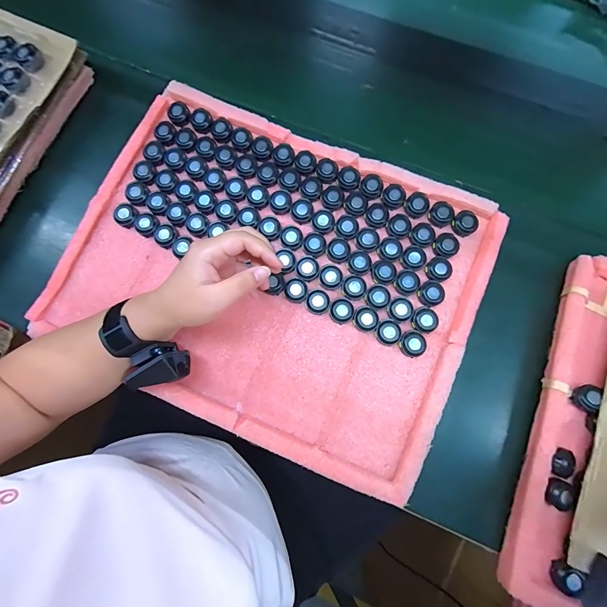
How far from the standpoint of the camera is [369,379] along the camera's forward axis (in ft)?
1.17

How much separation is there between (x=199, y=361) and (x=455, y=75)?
56.9 centimetres

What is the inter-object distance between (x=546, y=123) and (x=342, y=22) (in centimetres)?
35.1

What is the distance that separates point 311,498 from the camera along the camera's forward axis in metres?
0.47

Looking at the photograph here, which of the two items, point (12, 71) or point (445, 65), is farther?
point (445, 65)

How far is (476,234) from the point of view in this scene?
383 mm

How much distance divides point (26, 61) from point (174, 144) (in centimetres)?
22.4

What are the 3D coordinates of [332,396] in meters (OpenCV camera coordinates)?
(0.034, 0.109, 0.354)

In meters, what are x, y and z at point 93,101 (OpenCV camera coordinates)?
(-0.314, -0.302, 0.452)

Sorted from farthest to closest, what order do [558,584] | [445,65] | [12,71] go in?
[445,65] → [12,71] → [558,584]

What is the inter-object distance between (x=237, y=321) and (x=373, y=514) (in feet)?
1.13

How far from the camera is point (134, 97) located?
0.46m

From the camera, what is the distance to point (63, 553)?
0.20 m

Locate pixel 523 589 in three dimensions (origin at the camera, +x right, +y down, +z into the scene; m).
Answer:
(0.218, 0.284, 0.300)

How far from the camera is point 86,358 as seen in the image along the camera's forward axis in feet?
0.98

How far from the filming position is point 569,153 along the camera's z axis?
45.3cm

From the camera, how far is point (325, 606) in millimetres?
964

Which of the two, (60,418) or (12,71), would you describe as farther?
(12,71)

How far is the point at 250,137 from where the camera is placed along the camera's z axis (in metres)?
0.41

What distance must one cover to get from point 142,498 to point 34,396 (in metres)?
0.16

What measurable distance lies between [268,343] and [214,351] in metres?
0.07

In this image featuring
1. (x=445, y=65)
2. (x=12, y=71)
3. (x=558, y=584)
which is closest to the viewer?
(x=558, y=584)
